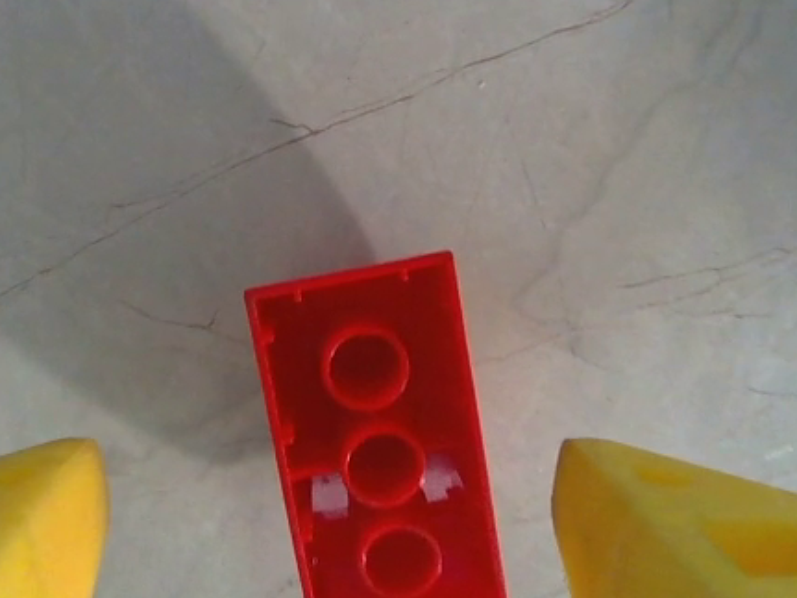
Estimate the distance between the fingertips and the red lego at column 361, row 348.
Distance is 2.3 cm.
